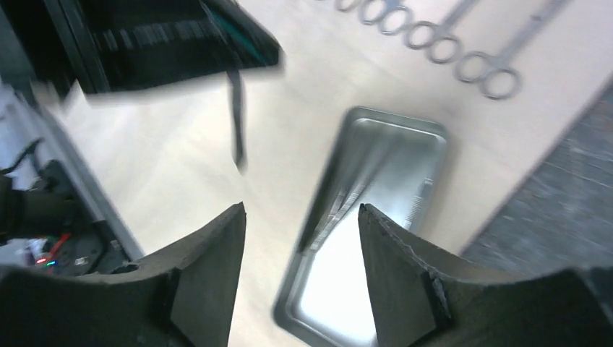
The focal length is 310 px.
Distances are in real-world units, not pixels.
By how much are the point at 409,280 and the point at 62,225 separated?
49.9 centimetres

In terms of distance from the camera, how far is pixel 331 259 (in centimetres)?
28.2

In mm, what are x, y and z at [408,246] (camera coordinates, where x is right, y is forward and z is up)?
(30, 91, -21)

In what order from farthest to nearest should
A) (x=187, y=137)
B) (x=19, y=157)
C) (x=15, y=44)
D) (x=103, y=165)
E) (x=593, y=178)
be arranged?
(x=19, y=157), (x=103, y=165), (x=187, y=137), (x=593, y=178), (x=15, y=44)

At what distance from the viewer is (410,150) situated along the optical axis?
27.3cm

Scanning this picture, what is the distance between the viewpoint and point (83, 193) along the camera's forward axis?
446mm

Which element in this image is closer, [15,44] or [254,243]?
[15,44]

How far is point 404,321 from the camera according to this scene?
0.269 ft

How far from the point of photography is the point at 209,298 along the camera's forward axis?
0.303 feet

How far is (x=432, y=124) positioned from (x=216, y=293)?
9.25 inches

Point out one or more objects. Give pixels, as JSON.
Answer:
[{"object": "slim steel instrument", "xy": [236, 123]}]

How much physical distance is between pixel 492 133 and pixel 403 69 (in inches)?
3.80

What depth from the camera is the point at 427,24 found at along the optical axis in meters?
0.291

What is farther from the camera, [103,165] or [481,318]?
[103,165]

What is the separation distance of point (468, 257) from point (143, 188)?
14.61 inches

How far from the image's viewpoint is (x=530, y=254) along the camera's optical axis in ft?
0.743

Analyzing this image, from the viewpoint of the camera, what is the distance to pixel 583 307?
0.034 metres

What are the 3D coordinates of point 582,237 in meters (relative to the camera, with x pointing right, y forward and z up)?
(0.194, 0.217, -0.044)
